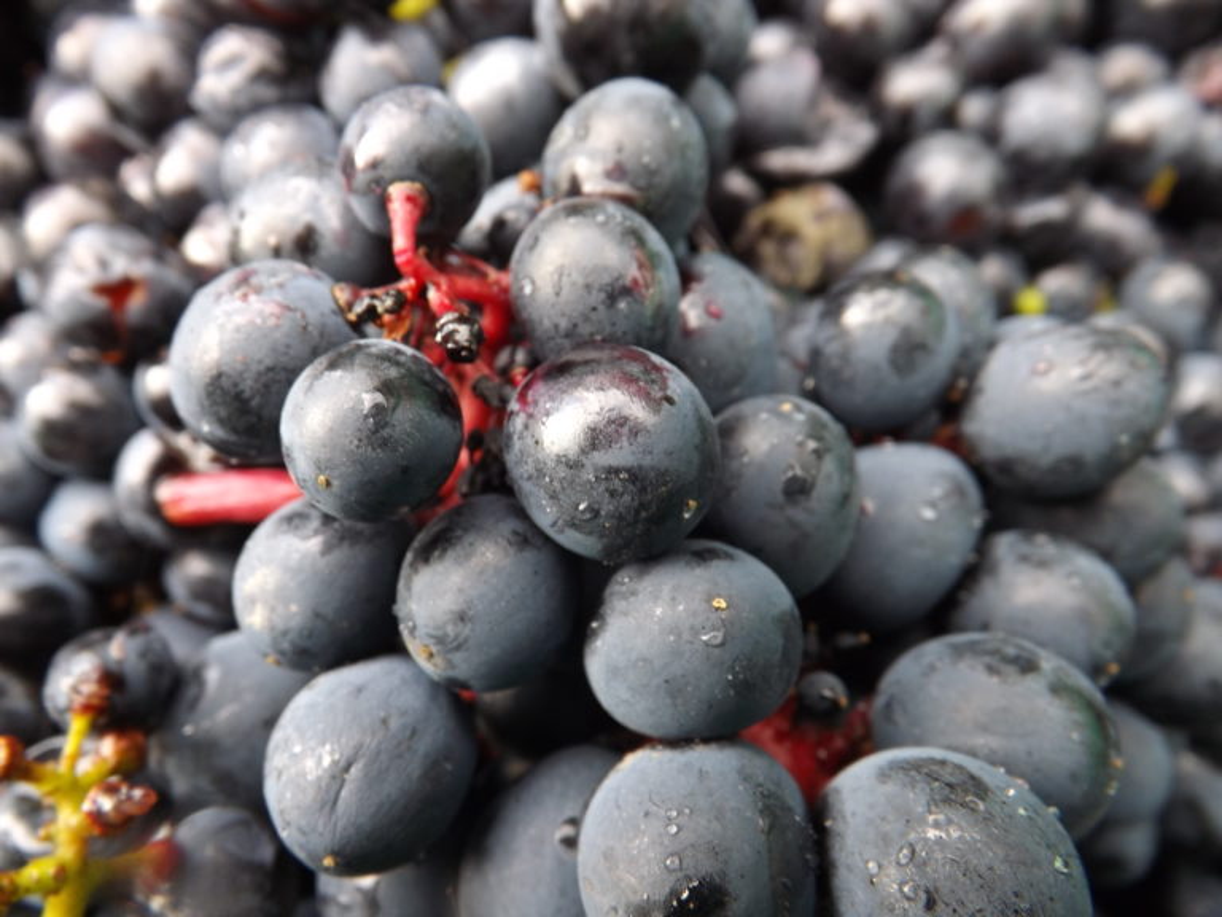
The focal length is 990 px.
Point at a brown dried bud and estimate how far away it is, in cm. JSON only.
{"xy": [116, 804], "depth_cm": 6.0}
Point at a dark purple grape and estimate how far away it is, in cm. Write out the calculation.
Location: (942, 842)
Opposite edges: (815, 817), (1085, 874)
Size in the image = √((1085 - 815)² + (874 - 817)²) = 276 px
Physical size ≈ 1.5 cm
Distance = focal length · physical size / size in the image = 990 · 1.5 / 276 = 5.4 cm
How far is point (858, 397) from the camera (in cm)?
7.3
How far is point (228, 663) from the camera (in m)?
0.070
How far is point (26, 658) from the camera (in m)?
0.078
